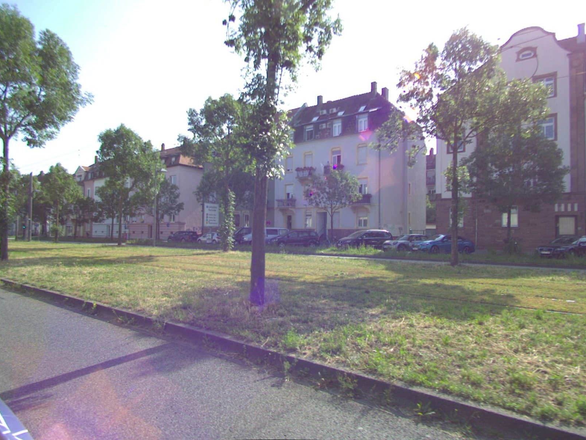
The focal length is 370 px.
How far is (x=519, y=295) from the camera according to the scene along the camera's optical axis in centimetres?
796

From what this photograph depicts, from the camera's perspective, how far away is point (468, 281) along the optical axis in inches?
400

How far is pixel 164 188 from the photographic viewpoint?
153ft

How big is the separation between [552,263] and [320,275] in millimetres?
14758

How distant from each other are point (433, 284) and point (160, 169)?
27029 mm

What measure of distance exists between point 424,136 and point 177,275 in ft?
34.1

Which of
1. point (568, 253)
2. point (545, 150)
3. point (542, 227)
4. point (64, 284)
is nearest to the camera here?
point (64, 284)

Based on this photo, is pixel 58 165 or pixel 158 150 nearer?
pixel 158 150

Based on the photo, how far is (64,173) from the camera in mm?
38548

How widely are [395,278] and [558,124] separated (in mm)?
27520

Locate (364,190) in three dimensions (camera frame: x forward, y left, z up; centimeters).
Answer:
(4016, -784, 313)

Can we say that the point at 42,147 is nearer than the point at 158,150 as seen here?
Yes

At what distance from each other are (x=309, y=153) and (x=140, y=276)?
3555cm

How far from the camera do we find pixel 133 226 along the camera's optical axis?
67119 millimetres

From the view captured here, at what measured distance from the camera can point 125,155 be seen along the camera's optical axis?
2874 centimetres

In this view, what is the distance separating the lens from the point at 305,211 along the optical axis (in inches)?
1735

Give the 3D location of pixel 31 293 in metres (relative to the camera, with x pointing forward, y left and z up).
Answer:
(8.06, 5.91, -1.61)

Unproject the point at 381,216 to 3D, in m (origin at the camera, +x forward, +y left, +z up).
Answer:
(38.24, -9.17, 0.30)

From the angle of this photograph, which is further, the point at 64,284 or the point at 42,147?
the point at 42,147

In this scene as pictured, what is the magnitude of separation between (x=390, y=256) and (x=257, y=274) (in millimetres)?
14885

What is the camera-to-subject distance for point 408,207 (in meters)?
43.0

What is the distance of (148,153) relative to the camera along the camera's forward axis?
3111 centimetres

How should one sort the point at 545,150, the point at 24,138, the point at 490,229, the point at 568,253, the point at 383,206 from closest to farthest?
the point at 24,138
the point at 568,253
the point at 545,150
the point at 490,229
the point at 383,206
